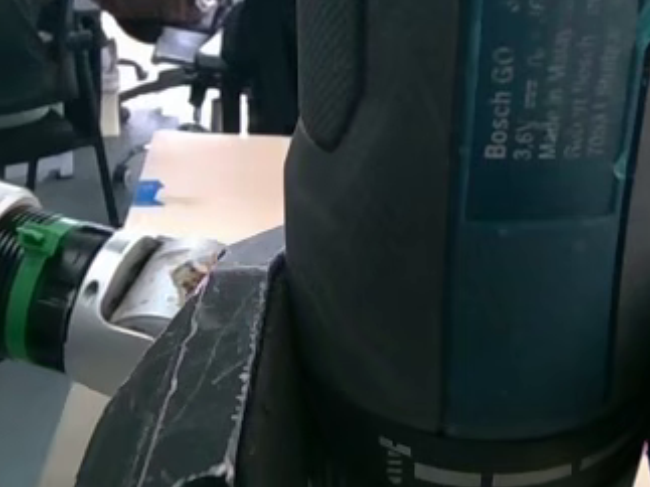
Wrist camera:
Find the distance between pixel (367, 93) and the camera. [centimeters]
About 6.2cm.
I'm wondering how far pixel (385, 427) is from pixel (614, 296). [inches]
Approximately 0.9in.
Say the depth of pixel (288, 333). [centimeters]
Looks like 7.8cm.
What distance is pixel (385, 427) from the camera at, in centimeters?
It's roughly 7.4cm from the lens.
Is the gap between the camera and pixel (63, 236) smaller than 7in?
No.
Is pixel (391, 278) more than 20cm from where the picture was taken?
No.
